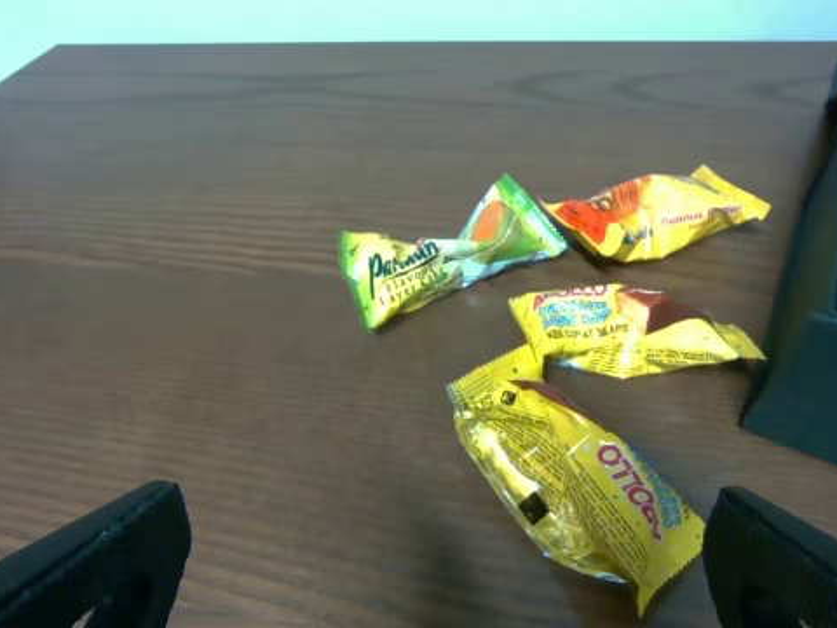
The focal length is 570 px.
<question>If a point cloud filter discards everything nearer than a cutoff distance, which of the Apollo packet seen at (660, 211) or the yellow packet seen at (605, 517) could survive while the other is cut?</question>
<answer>The Apollo packet.</answer>
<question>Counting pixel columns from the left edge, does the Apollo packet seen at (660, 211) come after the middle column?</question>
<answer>Yes.</answer>
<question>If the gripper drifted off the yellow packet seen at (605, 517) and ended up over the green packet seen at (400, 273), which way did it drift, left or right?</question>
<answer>Left.</answer>
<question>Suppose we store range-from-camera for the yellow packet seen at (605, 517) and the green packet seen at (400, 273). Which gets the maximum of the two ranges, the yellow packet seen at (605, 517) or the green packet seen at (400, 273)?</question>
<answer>The green packet.</answer>
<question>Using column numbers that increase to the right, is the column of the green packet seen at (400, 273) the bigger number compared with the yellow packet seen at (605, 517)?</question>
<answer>No.</answer>
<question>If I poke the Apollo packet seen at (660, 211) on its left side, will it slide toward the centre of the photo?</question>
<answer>No.</answer>
